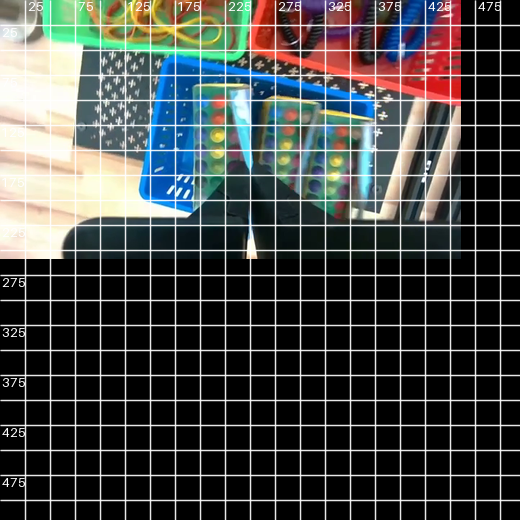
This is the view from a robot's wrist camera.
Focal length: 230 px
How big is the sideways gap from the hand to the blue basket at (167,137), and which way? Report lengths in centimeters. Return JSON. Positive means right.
{"right_cm": -6.1}

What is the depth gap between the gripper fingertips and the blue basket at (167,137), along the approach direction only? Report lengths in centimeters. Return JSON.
{"value_cm": 8.3}

